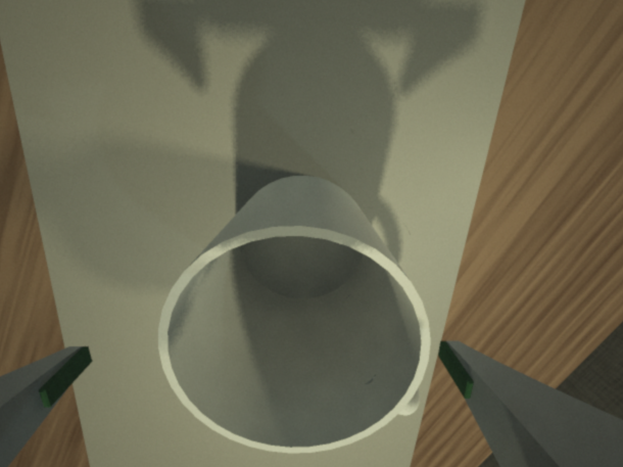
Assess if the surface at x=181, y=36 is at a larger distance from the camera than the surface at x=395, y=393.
Yes.
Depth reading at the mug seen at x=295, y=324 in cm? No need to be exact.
19 cm.
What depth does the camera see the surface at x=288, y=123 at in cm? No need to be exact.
18 cm.
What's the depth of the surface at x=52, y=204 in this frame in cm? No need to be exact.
20 cm.
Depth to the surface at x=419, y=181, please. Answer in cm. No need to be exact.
19 cm.
